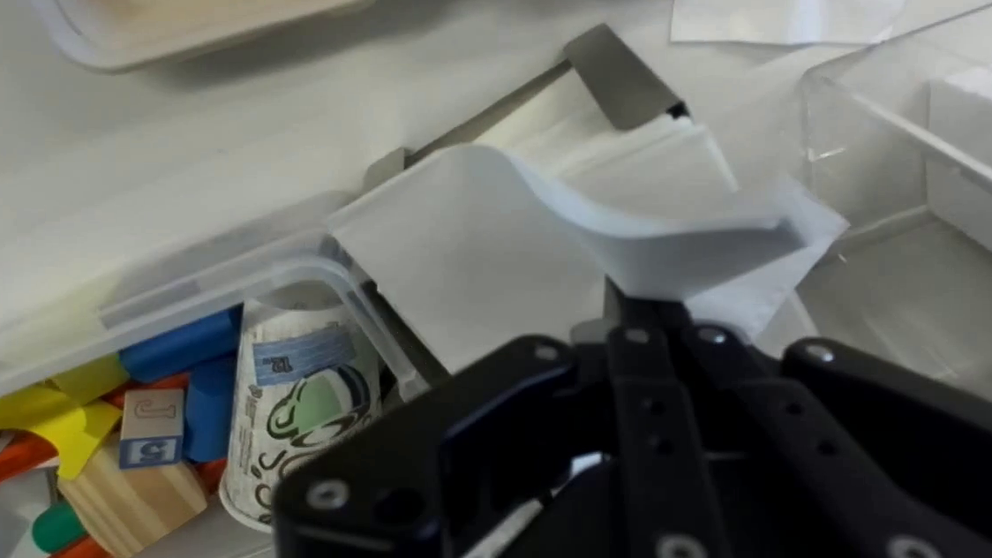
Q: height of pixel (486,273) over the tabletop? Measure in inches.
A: approx. 6 inches
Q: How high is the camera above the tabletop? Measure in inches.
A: approx. 12 inches
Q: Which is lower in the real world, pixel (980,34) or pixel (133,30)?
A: pixel (980,34)
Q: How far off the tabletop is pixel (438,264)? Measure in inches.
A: approx. 6 inches
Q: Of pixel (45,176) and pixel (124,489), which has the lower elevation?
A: pixel (45,176)
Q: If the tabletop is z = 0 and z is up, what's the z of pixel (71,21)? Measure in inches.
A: approx. 1 inch
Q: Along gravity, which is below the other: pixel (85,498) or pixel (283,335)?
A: pixel (85,498)
